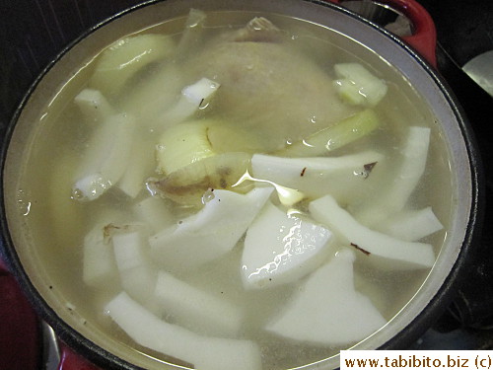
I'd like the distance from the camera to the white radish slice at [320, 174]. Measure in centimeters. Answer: 38.9 centimeters
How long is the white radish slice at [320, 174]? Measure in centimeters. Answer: 6.0 centimeters
